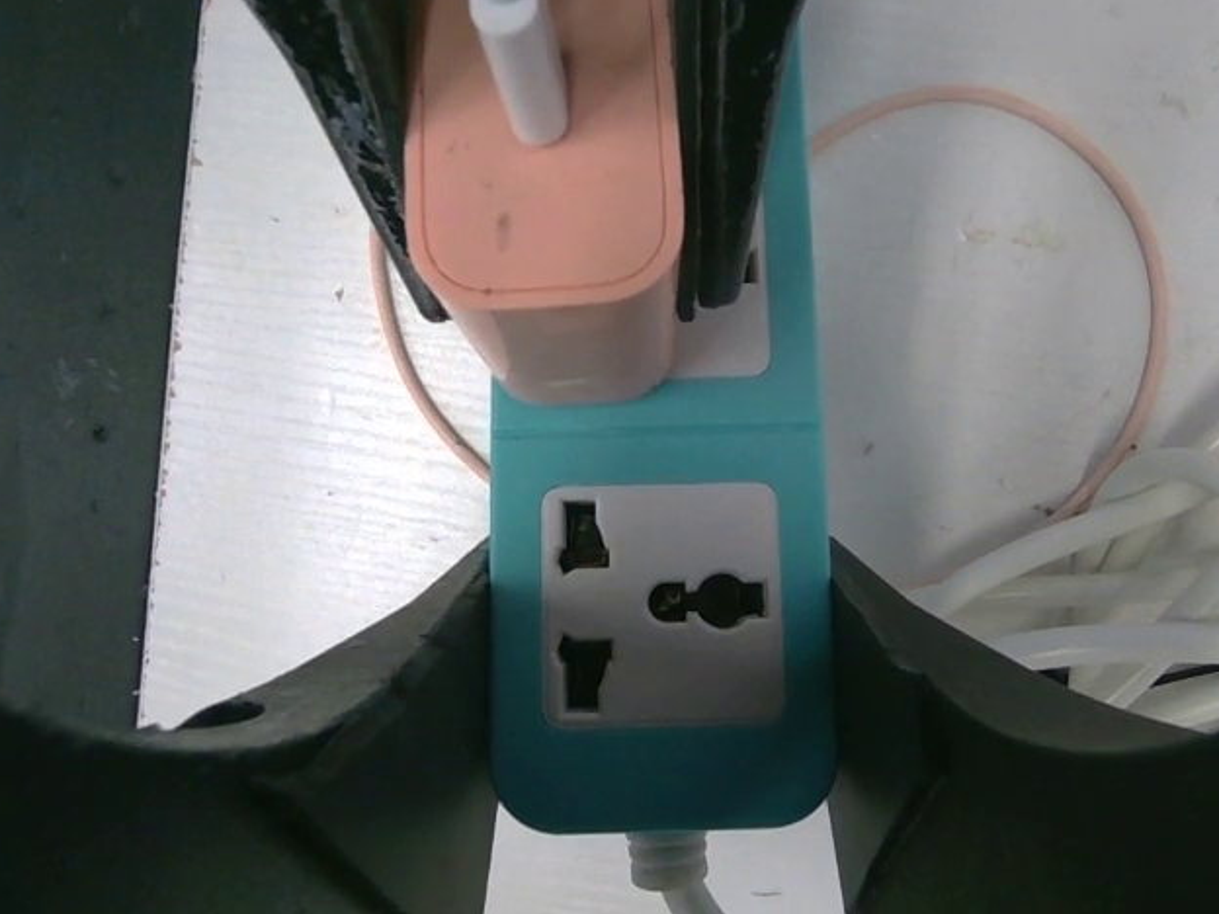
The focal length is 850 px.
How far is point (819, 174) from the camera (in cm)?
19.5
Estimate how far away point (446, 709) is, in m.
0.097
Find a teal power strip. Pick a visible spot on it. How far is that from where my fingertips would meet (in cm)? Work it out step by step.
Where the fingertips would meet: at (666, 556), depth ≈ 14.9 cm
Teal power strip: at (622, 758), depth ≈ 11.7 cm
Ahead = object depth - fingertip depth = 11.7 - 14.9 = -3.2 cm
Right of the fingertips ≈ -0.6 cm
Down from the fingertips ≈ 2.4 cm
Total distance = √(ahead² + right² + down²) = √((-3.2)² + (-0.6)² + 2.4²) = 4.0 cm
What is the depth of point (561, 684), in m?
0.118
